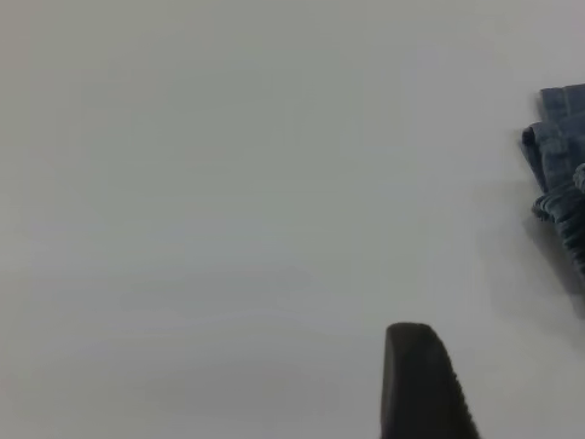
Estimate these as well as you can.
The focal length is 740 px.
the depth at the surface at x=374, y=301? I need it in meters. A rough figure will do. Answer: 0.49 meters
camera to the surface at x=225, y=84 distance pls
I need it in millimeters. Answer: 607 millimeters
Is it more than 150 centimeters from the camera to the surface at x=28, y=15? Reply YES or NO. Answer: NO
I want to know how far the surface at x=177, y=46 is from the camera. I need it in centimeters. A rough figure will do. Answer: 63 centimeters
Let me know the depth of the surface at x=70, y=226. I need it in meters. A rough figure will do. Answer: 0.52 meters
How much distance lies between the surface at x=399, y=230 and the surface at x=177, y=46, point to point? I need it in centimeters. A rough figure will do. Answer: 26 centimeters
